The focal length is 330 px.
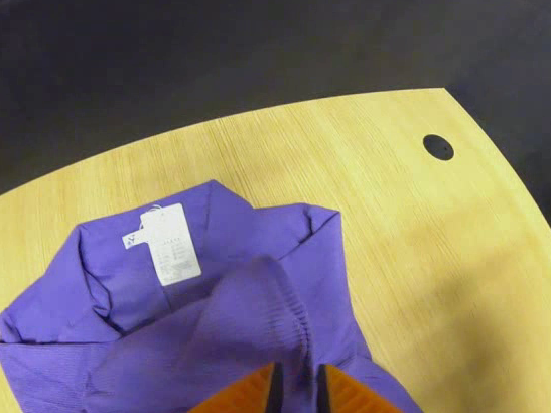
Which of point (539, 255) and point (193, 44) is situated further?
point (539, 255)

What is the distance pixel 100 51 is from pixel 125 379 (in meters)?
0.365

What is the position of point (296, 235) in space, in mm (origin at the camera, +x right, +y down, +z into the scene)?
(24, 37, 364)

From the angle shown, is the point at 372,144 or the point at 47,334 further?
the point at 372,144

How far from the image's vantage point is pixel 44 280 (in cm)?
32.4

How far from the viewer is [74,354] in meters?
0.280

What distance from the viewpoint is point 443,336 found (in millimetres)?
344

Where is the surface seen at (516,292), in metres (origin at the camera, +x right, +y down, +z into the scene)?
(0.372, 0.140, 0.379)

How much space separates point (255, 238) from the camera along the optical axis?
366 mm

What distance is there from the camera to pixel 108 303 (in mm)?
320

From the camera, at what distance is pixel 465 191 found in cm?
45.0

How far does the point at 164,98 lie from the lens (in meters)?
0.368

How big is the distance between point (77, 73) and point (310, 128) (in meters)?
0.333

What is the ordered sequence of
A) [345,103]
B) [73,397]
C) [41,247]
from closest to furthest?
[73,397]
[41,247]
[345,103]

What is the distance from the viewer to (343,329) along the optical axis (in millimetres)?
314

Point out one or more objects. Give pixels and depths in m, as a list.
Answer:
- yellow wooden table [451, 268]: 0.388 m
- purple garment [129, 349]: 0.271 m

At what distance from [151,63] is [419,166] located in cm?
40.3

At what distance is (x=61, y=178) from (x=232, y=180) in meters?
0.261
